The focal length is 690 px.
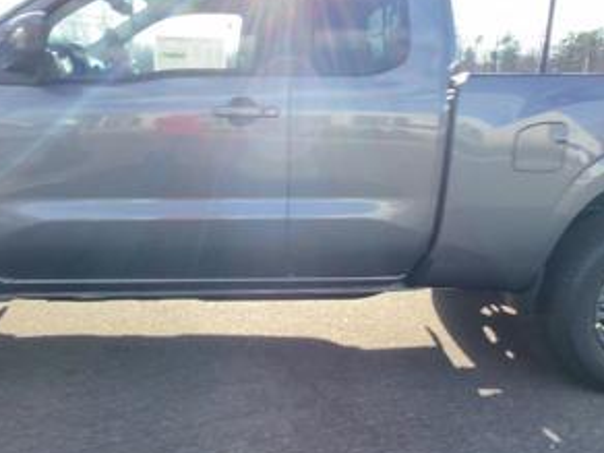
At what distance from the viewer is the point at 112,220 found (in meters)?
3.08

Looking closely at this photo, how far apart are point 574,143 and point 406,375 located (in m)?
1.39

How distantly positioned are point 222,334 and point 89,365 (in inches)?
32.5

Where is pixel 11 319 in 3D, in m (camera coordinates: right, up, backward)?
(-1.81, -0.58, -4.23)

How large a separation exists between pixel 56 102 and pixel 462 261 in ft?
6.54

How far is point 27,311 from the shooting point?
438 cm

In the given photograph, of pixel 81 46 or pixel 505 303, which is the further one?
pixel 505 303

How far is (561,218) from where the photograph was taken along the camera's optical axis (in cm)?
329

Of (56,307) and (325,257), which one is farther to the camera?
(56,307)

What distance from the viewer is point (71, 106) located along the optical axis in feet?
9.76

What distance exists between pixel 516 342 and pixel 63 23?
3020 mm

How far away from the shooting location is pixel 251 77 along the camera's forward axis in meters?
3.10

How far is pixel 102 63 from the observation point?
3.17m

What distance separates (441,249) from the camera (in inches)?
130

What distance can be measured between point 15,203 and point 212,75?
1.05 m

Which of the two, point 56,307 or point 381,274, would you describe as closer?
point 381,274

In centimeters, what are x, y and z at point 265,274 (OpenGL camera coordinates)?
(-18, -23, -329)

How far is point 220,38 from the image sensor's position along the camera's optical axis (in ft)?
10.6

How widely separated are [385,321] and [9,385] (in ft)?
7.45

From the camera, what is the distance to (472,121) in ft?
10.4

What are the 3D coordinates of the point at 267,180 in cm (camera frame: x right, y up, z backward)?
(-16, 21, -313)
